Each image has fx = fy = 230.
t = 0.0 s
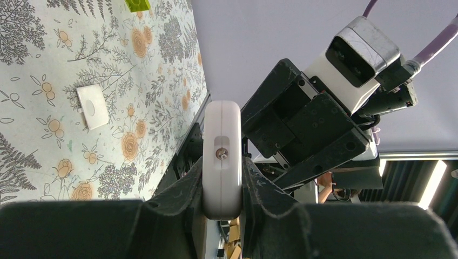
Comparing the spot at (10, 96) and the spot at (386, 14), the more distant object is the spot at (386, 14).
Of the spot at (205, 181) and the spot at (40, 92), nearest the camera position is the spot at (205, 181).
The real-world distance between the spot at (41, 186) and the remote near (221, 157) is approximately 0.202 m.
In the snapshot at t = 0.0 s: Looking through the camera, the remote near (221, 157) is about 0.102 m away.
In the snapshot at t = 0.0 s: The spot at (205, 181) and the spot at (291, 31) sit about 0.719 m from each other.
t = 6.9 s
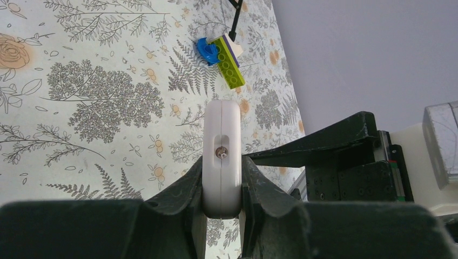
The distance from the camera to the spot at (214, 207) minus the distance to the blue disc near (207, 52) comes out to -0.294 m.
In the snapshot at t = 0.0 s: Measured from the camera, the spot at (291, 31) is 0.707 m away.
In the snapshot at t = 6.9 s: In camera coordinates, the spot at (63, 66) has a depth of 0.226 m.
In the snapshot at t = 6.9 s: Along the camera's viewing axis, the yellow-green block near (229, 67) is 0.428 m out.
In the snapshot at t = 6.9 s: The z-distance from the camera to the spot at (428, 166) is 0.144 m.
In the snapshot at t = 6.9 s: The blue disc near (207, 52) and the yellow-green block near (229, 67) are 0.055 m apart.
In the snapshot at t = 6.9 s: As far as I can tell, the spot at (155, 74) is 0.315 m from the camera.
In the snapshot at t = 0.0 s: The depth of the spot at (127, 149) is 0.340 m.
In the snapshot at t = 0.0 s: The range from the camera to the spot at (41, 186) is 0.208 m.
